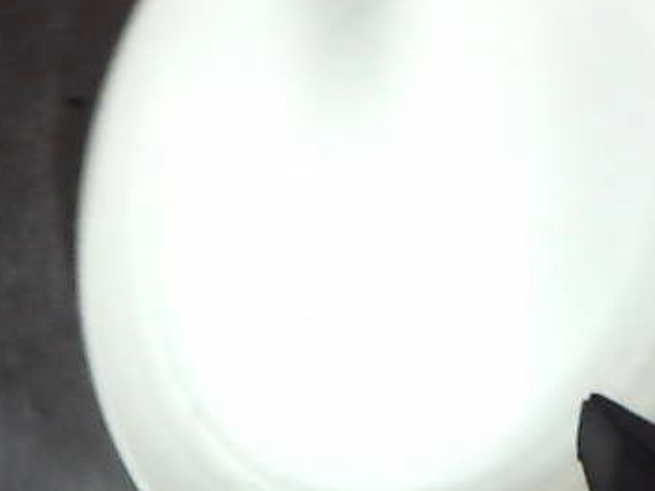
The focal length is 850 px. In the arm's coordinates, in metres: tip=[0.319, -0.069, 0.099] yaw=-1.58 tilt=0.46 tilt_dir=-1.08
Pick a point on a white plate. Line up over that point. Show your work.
White plate: at (443, 198)
Going straight down, the gripper lands at: (153, 317)
Error right in the picture: about 0.081 m
Error up in the picture: about 0.021 m
Picture right, in the arm's axes = (cos(yaw), sin(yaw)) = (cos(-1.58), sin(-1.58)) = (-0.009, -1.000)
Picture up, in the arm's axes = (-sin(yaw), cos(yaw)) = (1.000, -0.009)
Move = error right * picture right + error up * picture up = 0.081 * (-0.009, -1.000) + 0.021 * (1.000, -0.009) = (0.020, -0.081) m
Target = tip + move = (0.319, -0.069) + (0.020, -0.081) = (0.339, -0.150) m
Distance to move = sqrt(0.020^2 + (-0.081)^2) = 0.083 m
Lined up already (within 0.02 m)? 0.083 >= 0.02, so no
